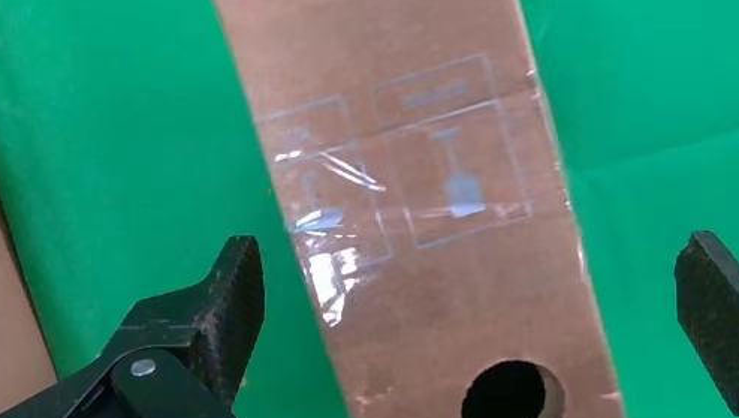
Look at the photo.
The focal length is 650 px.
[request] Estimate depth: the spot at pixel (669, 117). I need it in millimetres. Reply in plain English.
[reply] In this image, the depth of the spot at pixel (669, 117) is roughly 355 millimetres.
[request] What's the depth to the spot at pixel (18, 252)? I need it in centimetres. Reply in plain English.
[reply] The estimated depth of the spot at pixel (18, 252) from the camera is 36 centimetres.
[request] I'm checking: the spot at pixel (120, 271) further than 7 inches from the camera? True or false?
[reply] True.
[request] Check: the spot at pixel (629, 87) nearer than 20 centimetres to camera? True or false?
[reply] False.
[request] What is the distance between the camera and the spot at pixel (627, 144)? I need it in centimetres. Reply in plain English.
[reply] The spot at pixel (627, 144) appears at a camera distance of 36 centimetres.
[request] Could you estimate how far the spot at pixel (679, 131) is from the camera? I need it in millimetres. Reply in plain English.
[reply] Measured from the camera, the spot at pixel (679, 131) is 357 millimetres away.
